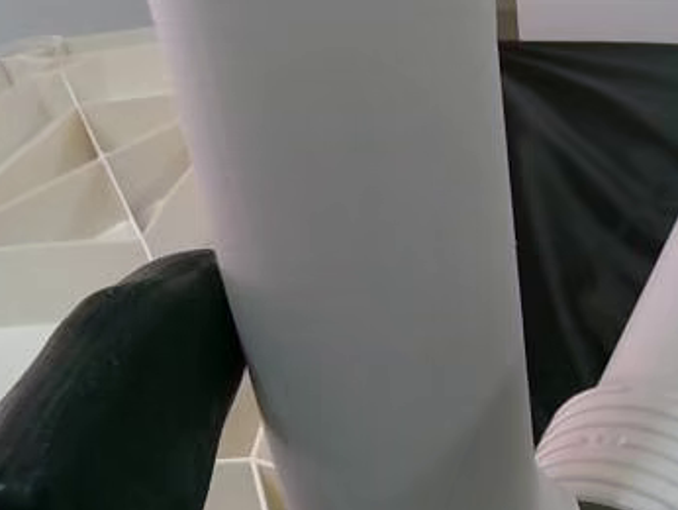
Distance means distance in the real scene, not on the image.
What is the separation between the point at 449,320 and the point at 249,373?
2.6 cm

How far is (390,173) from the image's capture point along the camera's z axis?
0.073m

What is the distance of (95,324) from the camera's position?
0.076 meters

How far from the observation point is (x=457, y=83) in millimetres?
73

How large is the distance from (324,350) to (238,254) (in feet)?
0.043

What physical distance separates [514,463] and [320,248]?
3.8 cm

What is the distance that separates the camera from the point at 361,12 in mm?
67

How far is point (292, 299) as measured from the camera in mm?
80

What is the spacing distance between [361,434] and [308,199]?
2.6 cm

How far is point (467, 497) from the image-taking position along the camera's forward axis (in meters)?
0.089

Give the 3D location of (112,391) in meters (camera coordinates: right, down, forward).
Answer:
(-0.019, 0.011, 0.070)

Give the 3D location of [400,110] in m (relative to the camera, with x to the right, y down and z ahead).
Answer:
(0.006, -0.013, 0.071)

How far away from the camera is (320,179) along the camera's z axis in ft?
0.241

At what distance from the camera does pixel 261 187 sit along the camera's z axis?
75mm

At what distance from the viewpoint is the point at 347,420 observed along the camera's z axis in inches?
3.31

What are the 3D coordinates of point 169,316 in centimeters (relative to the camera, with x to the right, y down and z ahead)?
(-1.6, 0.6, 8.0)
